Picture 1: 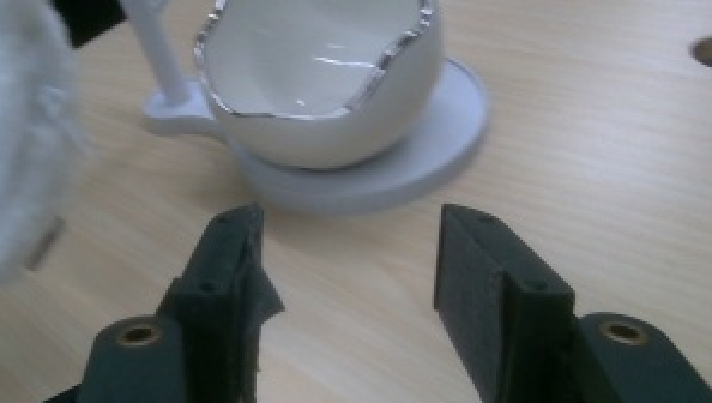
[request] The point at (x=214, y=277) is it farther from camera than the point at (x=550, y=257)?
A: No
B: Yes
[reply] A
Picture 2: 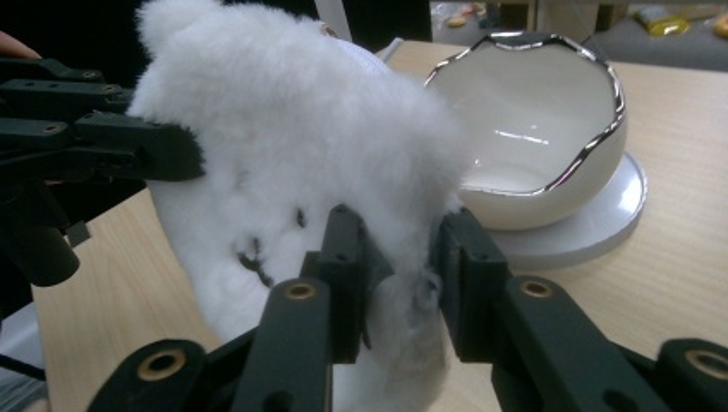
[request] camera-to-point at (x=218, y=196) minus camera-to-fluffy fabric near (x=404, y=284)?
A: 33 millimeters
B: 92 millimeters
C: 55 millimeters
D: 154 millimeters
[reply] C
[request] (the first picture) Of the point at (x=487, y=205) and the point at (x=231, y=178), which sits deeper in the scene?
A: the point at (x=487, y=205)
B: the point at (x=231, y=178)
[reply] B
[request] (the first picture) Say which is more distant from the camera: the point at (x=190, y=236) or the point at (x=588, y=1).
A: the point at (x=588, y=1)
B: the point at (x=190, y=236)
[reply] A
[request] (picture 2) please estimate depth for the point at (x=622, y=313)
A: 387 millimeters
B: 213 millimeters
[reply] B
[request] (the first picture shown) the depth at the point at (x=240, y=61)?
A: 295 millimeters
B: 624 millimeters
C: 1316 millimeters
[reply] A
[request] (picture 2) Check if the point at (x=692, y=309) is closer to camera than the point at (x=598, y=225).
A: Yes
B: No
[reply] A
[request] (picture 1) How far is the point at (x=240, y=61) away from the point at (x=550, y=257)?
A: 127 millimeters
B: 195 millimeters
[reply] B
